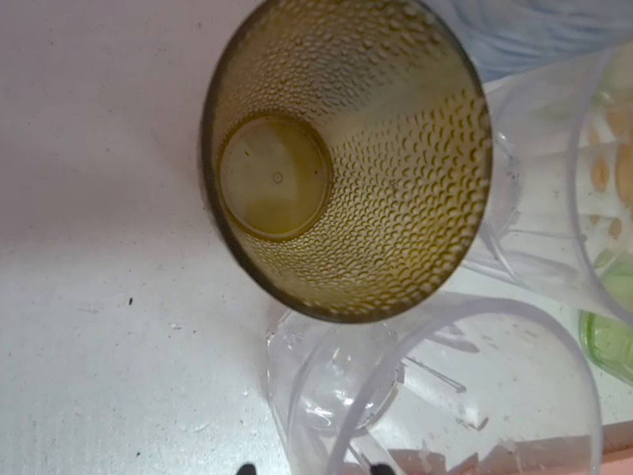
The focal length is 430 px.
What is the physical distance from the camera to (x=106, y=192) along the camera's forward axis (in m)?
0.151

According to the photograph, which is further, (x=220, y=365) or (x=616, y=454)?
(x=616, y=454)

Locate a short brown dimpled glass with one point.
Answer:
(348, 152)

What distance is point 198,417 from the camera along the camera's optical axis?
166mm

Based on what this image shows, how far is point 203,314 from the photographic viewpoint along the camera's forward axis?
16.5cm

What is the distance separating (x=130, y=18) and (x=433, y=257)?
0.129 meters

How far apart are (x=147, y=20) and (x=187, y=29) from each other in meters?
0.013

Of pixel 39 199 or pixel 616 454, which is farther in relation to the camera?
pixel 616 454

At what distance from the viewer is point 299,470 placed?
0.177 m

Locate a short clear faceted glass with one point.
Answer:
[493,378]

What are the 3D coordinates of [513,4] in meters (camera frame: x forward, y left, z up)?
(0.090, -0.041, 0.045)

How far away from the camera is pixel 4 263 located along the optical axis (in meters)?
0.141

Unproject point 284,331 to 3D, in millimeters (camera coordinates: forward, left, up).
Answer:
(176, 13, -36)

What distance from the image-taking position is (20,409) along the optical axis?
14.5 cm

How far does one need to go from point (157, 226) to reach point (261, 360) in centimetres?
6.5

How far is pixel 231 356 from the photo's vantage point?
17.0 cm

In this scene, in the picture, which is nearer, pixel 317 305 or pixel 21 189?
pixel 317 305

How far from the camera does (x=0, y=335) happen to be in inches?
5.58

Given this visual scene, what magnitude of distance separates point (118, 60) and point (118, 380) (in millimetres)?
107
